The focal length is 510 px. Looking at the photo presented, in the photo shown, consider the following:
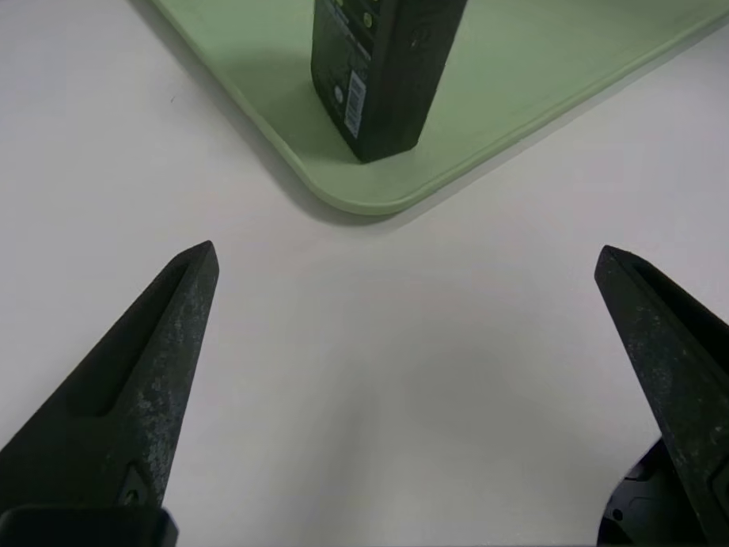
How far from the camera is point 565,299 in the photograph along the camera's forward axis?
9.06 inches

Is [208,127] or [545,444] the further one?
[208,127]

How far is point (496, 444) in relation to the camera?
0.20 m

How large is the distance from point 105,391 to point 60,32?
0.26 metres

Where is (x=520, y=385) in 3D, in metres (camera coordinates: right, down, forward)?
(0.064, 0.046, 0.209)

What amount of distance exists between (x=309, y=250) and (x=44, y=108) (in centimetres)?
14.7

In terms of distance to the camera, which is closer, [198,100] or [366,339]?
[366,339]

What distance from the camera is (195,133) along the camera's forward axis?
0.25 metres

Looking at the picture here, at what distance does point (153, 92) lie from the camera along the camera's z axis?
25.5 centimetres

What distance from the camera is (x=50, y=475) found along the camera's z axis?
0.07 metres

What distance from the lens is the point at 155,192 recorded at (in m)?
0.23

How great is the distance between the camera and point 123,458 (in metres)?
0.07

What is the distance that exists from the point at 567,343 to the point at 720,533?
0.472 ft

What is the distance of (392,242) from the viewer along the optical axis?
0.762 ft

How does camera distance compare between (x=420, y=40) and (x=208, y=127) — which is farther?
(x=208, y=127)

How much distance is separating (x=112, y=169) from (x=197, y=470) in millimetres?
139

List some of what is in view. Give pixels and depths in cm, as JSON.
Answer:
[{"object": "bottle", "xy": [378, 68], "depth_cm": 19.6}]

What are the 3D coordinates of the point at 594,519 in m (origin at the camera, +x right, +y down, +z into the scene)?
(0.086, 0.092, 0.189)
